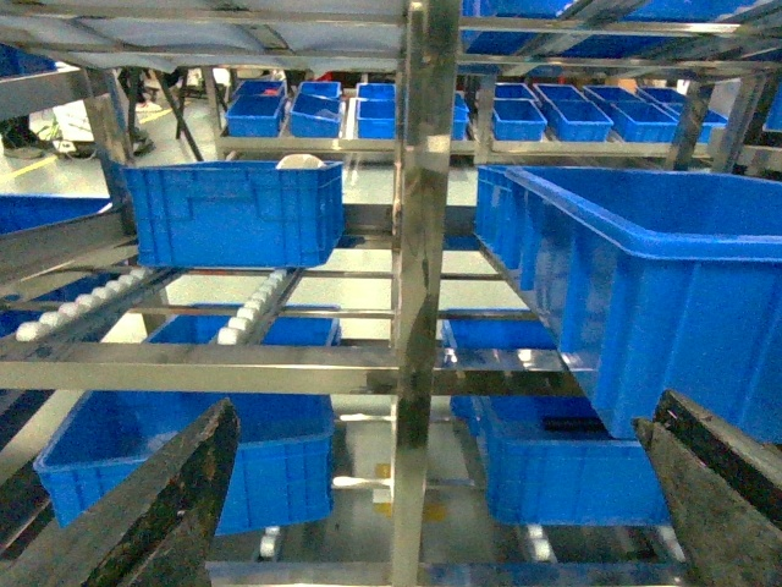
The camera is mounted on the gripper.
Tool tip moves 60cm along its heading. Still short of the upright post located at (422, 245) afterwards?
No.

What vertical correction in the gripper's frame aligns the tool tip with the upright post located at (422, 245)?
10.8cm down.

